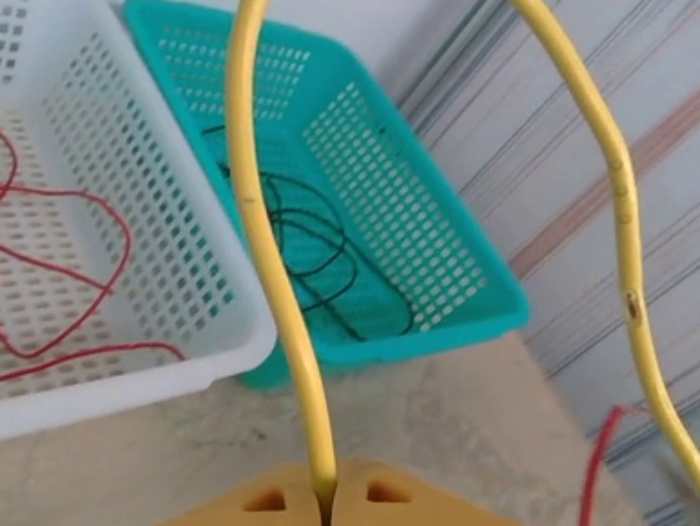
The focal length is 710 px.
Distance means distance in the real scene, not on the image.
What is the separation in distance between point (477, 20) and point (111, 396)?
66.4cm

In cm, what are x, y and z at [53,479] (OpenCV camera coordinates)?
(-16.5, 12.0, 38.8)

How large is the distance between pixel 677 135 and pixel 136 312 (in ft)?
1.798

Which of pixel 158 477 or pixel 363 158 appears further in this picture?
pixel 363 158

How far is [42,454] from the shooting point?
0.393 metres

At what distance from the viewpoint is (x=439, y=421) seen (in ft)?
1.981

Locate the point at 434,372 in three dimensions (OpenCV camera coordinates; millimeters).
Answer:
(75, 98, 641)

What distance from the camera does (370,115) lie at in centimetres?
69.3

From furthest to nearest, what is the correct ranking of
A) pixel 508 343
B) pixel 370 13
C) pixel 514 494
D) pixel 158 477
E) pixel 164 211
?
1. pixel 370 13
2. pixel 508 343
3. pixel 514 494
4. pixel 164 211
5. pixel 158 477

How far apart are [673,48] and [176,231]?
0.533 m

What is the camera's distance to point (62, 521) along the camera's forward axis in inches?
14.89

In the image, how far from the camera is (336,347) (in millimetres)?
428

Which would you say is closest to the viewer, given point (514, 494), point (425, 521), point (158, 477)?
point (425, 521)

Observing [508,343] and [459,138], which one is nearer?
[508,343]

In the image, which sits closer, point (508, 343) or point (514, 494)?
point (514, 494)

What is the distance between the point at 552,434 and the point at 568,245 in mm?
216

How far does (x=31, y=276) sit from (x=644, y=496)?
634 millimetres

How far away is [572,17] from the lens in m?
0.769

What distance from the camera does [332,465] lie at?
84mm

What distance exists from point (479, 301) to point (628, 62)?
0.322 m

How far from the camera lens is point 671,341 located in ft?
2.371

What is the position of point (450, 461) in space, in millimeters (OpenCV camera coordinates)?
(81, 160, 581)

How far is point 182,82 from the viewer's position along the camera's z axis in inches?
24.79
